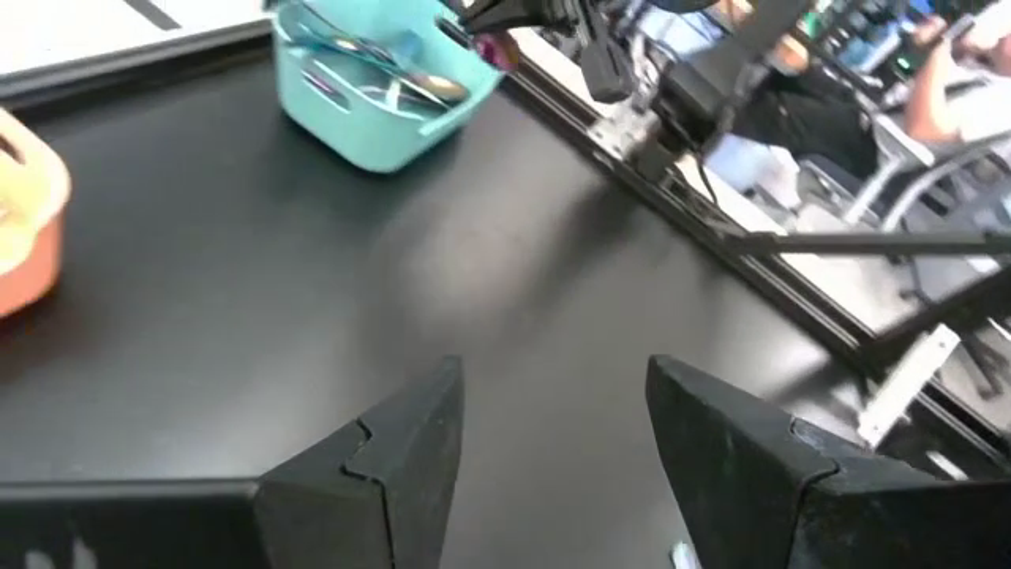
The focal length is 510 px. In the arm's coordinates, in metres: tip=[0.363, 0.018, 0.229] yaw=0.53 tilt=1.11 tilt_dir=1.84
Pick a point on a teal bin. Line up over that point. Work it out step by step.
Teal bin: at (381, 136)
Going straight down, the gripper lands: below the image
Gap right in the image ≈ -0.038 m
Gap up in the image ≈ 0.297 m
Image right, in the arm's axes = (cos(yaw), sin(yaw)) = (cos(0.53), sin(0.53)) = (0.863, 0.506)
Image up, in the arm's axes = (-sin(yaw), cos(yaw)) = (-0.506, 0.863)
Move = gap right × image right + gap up × image up = -0.038 × (0.863, 0.506) + 0.297 × (-0.506, 0.863) = (-0.183, 0.237) m
Target = tip + move = (0.363, 0.018) + (-0.183, 0.237) = (0.180, 0.255) m
Length of the move = √((-0.183)² + 0.237²) = 0.299 m
Lined up already (within 0.02 m)? 0.299 ≥ 0.02, so no
